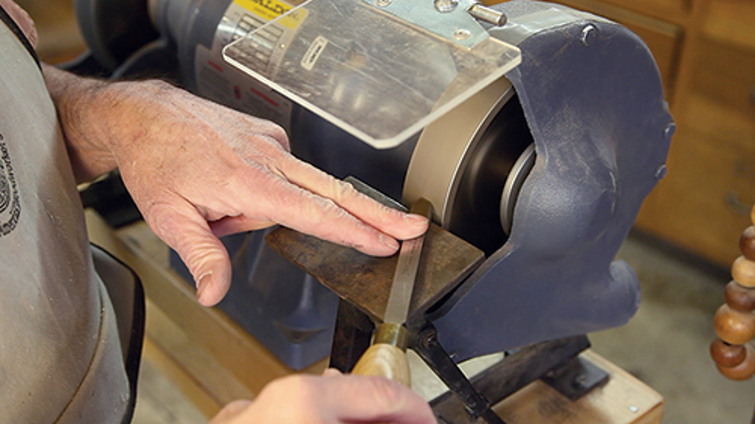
Range to the surface at (82, 110)? The depth is 89.9 cm.
Depth reading at the surface at (582, 230)? Depth: 79.9 cm.
Depth to the cbn grinding wheel seen at (474, 166), please. Estimated at 81.5 cm.
